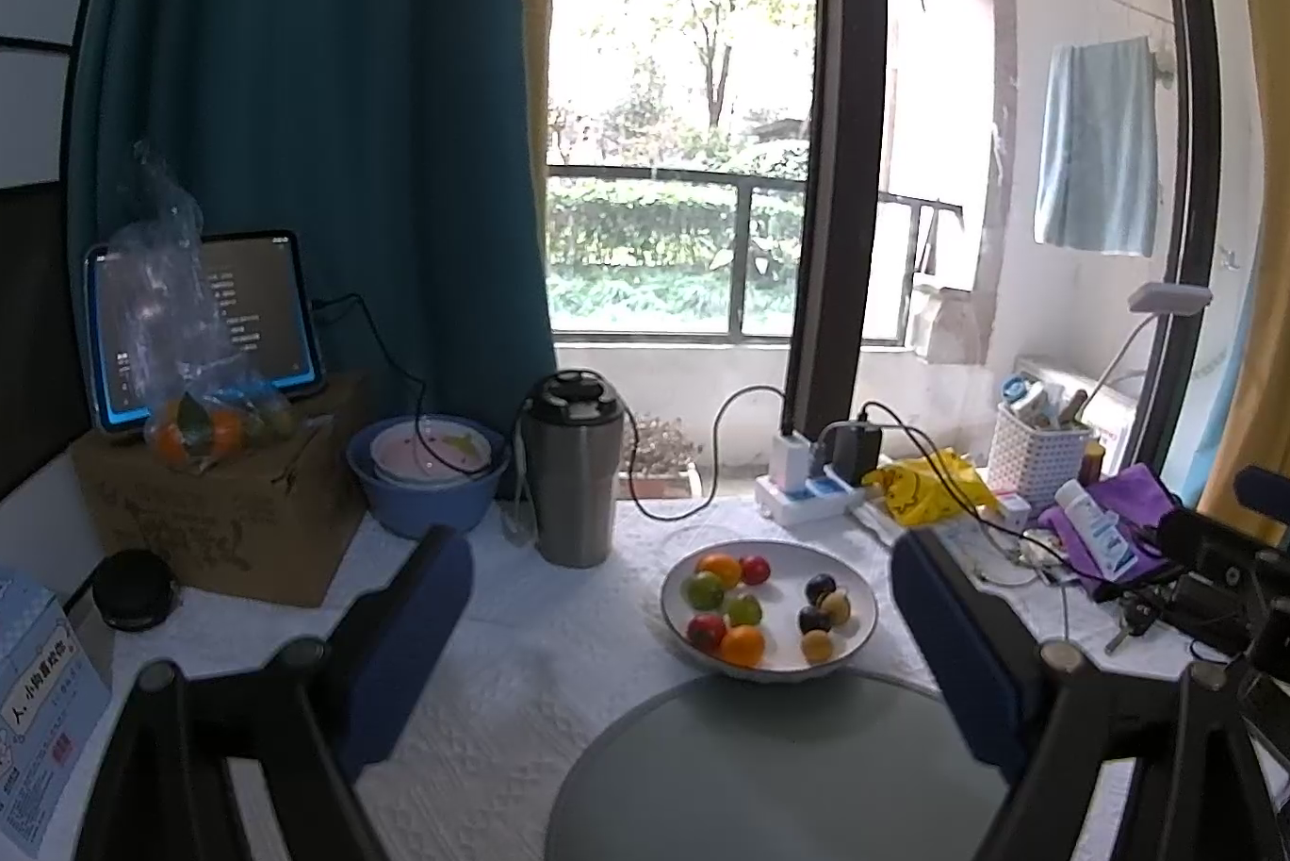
How far does the white bowl @ column 856, row 625 sit from the steel tumbler @ column 575, row 470 (inches)? Answer in JSON.
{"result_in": 10.6}
Report the depth value at the steel tumbler. (in inches) Answer in JSON.
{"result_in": 18.7}
will need to grip the steel tumbler, how wide is it
(in inches) Answer in JSON.
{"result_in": 3.4}
What depth would a depth sensor at the camera report for the round grey-green mat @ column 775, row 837 (inches)? Answer in JSON.
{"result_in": 10.1}
How far from the camera would you say the white bowl is (inches)? Answer in JSON.
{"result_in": 16.8}
